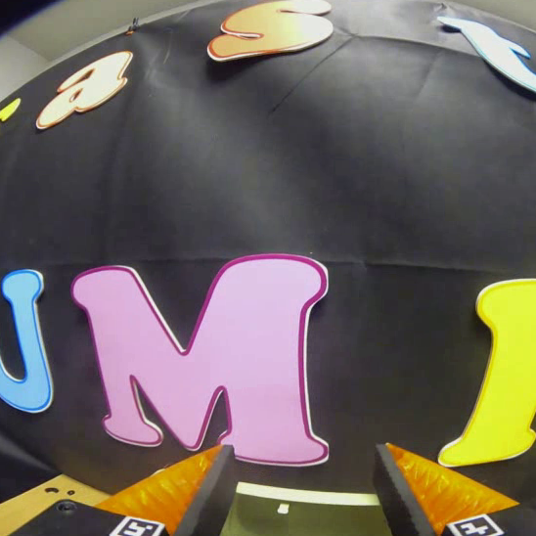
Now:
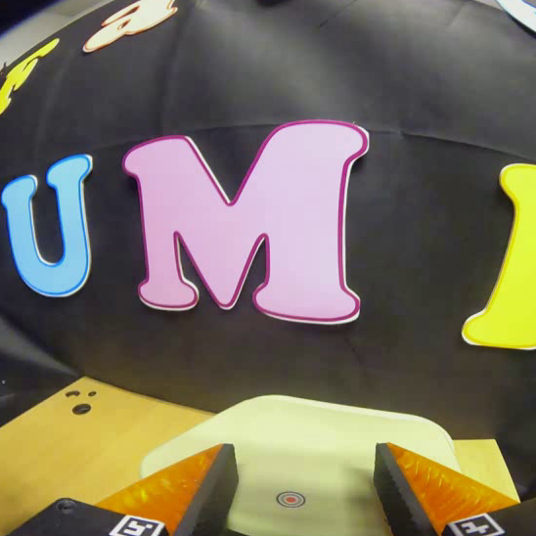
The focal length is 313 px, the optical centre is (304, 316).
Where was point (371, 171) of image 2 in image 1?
[332, 314]
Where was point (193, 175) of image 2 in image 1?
[142, 316]
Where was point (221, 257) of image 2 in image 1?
[180, 405]
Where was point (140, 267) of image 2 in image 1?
[101, 402]
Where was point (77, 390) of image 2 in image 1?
[56, 487]
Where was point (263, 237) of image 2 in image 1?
[221, 389]
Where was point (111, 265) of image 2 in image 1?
[74, 393]
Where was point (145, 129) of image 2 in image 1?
[92, 250]
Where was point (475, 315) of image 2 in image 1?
[452, 443]
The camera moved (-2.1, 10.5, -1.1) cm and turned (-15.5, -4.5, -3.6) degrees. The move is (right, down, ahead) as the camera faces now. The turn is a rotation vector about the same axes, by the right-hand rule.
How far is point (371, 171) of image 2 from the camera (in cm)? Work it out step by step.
In image 1: (332, 314)
Lens distortion: too large to triangulate
Depth ≈ 32.3 cm
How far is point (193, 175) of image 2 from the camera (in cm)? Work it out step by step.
In image 1: (142, 316)
Lens distortion: too large to triangulate
Depth ≈ 35.8 cm
